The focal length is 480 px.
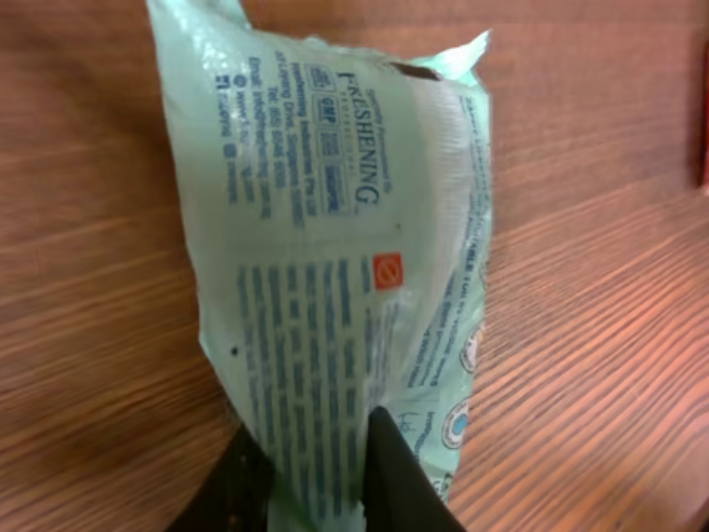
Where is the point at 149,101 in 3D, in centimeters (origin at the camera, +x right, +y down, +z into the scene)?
(-4.0, -3.2, 9.1)

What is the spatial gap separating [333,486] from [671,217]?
22.9 centimetres

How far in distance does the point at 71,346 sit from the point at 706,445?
14.92 inches

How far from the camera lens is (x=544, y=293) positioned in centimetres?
18.4

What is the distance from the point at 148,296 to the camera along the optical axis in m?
0.10

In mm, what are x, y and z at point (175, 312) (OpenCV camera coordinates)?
(-38, 10, 100)

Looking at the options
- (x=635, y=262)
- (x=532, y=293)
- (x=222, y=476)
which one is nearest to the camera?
(x=222, y=476)

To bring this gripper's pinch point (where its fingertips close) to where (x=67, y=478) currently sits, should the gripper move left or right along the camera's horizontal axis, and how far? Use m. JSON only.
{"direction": "left", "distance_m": 0.049}

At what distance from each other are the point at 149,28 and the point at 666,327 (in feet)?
0.89

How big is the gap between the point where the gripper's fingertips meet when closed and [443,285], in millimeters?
40

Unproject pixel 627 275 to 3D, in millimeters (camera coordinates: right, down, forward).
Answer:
(120, 4, 221)

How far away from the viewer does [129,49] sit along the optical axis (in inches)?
3.44

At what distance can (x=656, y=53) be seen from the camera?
0.21 meters

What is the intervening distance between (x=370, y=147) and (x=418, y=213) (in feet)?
0.05

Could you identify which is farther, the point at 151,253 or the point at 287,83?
the point at 151,253

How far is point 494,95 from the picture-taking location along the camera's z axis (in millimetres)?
151

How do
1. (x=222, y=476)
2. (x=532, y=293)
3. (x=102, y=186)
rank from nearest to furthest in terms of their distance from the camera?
(x=222, y=476) → (x=102, y=186) → (x=532, y=293)

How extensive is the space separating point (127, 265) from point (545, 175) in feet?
0.47

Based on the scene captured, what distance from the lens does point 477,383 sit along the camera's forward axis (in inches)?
6.56

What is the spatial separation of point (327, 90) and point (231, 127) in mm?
17

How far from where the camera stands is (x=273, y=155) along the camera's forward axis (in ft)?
0.23

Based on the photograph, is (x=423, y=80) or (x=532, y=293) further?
(x=532, y=293)

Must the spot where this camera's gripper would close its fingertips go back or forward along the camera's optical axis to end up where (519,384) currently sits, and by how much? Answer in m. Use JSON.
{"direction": "forward", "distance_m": 0.088}

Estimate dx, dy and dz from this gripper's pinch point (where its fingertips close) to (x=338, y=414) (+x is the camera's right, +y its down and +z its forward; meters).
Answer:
(0.005, -0.010, -0.017)

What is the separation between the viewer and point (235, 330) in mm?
73

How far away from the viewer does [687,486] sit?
0.31 meters

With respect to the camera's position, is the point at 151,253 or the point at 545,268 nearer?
the point at 151,253
